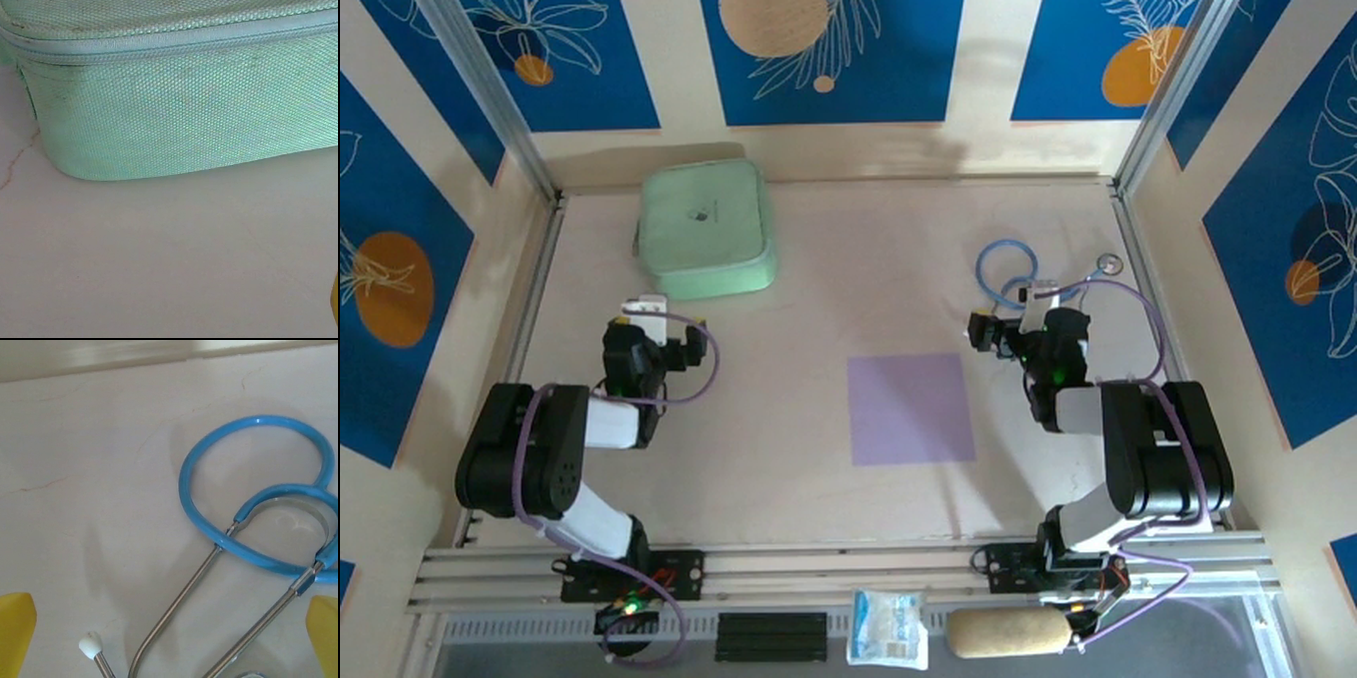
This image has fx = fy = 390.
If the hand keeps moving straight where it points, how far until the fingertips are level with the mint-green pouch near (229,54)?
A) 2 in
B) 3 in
B
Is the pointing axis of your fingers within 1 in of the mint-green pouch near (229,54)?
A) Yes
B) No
B
